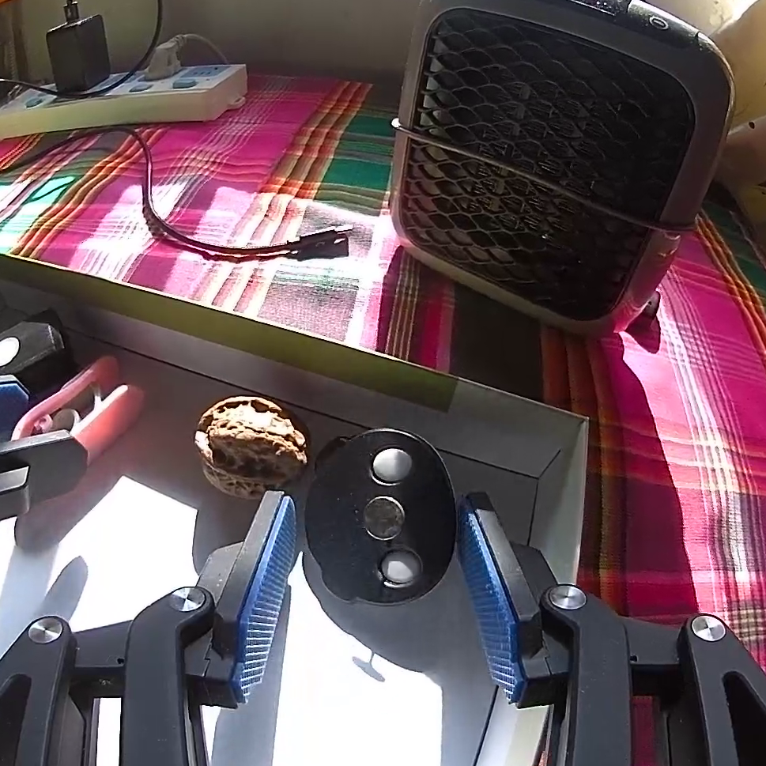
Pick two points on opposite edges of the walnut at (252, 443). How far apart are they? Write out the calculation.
Physical span ≈ 2.7 cm
Edge pixels: (202, 463), (297, 426)
Span in pixels = √((297 - 202)² + (463 - 426)²) = 102 px
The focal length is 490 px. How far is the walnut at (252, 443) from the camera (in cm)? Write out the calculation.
Distance from the camera = focal length × physical span / span in pixels = 490 × 2.7 / 102 = 13.0 cm
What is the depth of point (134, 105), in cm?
29.5
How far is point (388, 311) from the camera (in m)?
0.19
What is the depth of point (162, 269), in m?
0.20
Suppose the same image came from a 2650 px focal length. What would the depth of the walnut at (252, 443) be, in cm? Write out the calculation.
Distance from the camera = focal length × physical span / span in pixels = 2650 × 2.7 / 102 = 70.1 cm
